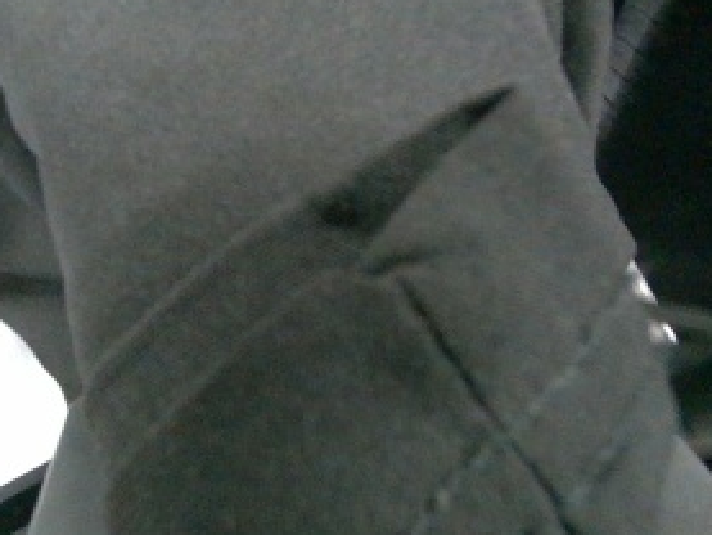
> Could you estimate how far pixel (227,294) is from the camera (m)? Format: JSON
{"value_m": 0.060}
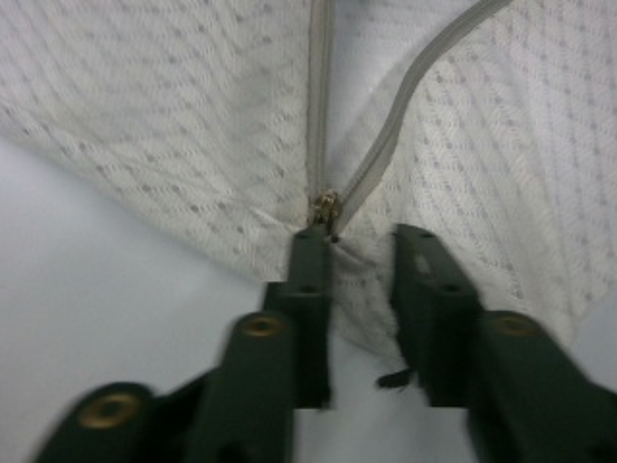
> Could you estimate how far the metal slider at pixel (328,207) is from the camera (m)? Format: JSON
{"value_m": 0.136}
